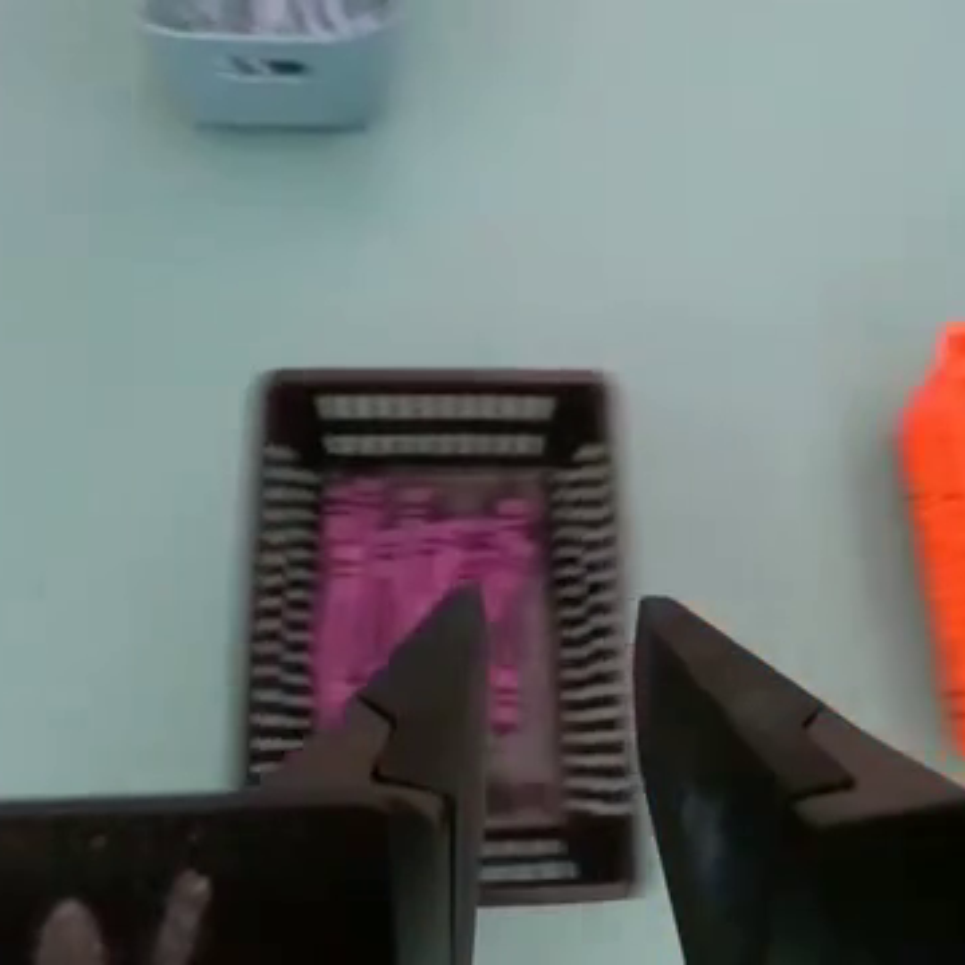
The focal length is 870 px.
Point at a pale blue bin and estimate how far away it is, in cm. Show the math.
Position in the image: (250, 79)
Opposite edges: (159, 64), (390, 64)
Span in pixels = 390 - 159 = 231 px
Real span ≈ 8.6 cm
Depth = focal length · real span / span in pixels = 870 · 8.6 / 231 = 32.4 cm
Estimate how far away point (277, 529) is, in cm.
27.0
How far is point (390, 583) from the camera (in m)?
0.297
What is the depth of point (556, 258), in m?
0.356
